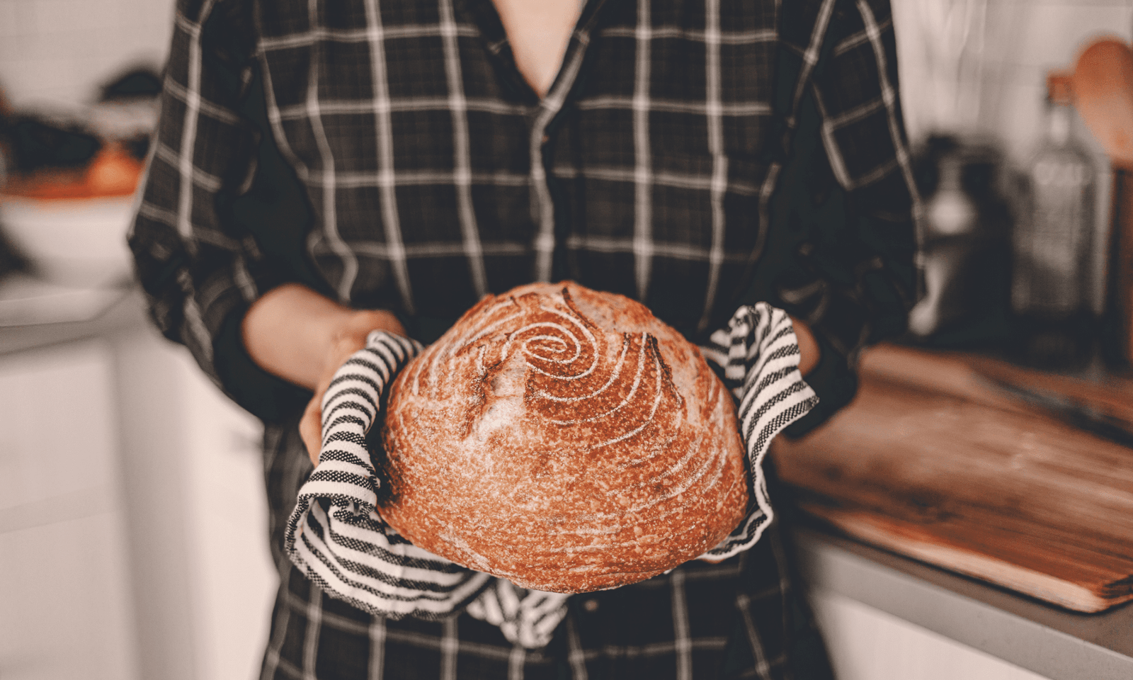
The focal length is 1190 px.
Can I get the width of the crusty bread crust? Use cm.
21.0 centimeters
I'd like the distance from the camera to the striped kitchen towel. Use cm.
76.1 centimeters
